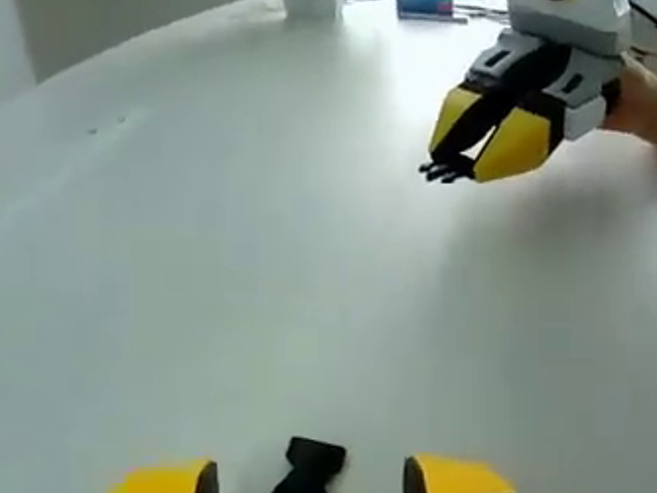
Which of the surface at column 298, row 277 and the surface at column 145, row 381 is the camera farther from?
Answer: the surface at column 298, row 277
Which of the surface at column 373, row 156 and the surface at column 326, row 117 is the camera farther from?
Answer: the surface at column 326, row 117
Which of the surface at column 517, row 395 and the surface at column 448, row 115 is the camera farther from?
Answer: the surface at column 448, row 115
